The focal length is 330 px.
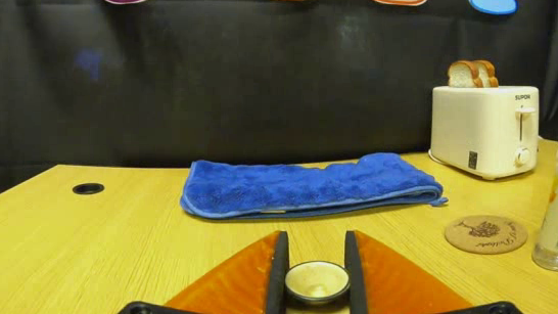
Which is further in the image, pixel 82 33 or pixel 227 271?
pixel 82 33

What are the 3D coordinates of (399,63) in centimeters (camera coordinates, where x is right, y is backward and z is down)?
(23.8, -59.1, -20.4)

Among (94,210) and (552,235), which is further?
(94,210)

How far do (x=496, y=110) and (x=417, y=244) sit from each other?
281 mm

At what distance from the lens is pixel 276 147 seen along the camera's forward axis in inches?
25.15

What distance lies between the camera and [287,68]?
58.2 centimetres

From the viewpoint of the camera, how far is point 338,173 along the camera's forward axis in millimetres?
482

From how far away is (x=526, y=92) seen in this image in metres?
0.395

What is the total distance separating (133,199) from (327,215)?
283mm

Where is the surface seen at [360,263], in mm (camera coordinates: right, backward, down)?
(30, -121, 49)

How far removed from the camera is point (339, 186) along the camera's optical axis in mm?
423

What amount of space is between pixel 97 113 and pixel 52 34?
206 mm

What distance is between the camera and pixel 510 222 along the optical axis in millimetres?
307

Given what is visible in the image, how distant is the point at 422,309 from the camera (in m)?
0.084

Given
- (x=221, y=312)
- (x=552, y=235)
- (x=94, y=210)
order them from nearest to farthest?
(x=221, y=312) < (x=552, y=235) < (x=94, y=210)

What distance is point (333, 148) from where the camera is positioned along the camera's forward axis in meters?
0.650

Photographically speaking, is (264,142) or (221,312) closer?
(221,312)

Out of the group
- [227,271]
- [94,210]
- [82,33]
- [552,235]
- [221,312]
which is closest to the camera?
[221,312]

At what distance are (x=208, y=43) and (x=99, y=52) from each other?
0.225 m

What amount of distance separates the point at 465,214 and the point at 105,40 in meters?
0.683

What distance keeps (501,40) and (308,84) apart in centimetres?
47.3

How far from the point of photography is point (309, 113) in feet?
2.018

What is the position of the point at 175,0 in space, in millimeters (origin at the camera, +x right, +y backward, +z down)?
(-203, -520, -316)
